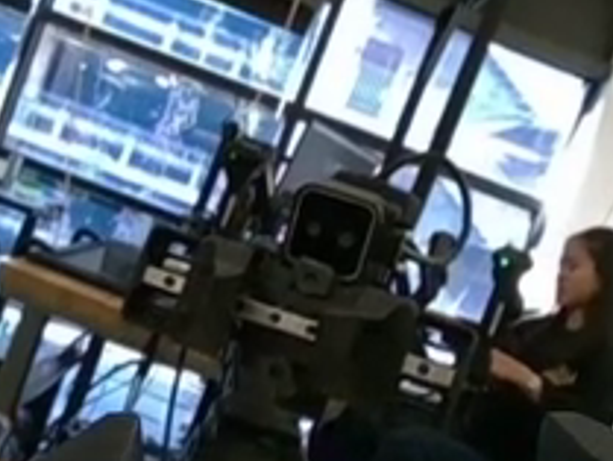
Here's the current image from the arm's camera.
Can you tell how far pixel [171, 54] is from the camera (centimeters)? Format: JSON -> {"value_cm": 453.6}
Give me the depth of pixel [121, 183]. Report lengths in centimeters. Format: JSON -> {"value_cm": 451.2}
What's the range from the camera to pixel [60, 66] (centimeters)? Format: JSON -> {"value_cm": 447.3}
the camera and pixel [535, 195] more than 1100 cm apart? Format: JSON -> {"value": false}
